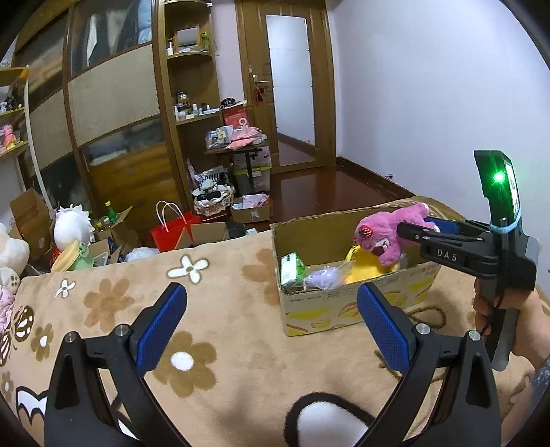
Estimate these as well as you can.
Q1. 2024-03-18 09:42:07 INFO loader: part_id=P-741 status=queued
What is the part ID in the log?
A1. P-741

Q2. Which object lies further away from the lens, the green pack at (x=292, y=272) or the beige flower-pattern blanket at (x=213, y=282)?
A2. The beige flower-pattern blanket

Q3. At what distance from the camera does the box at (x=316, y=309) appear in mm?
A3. 241 mm

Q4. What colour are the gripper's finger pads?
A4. Blue

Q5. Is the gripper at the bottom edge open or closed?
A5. Open

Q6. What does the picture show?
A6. A hand-held gripper with blue-padded fingers faces a flower-patterned blanket, where another hand-held gripper holds a pink plush toy over a box of items in a room with shelves and a door.

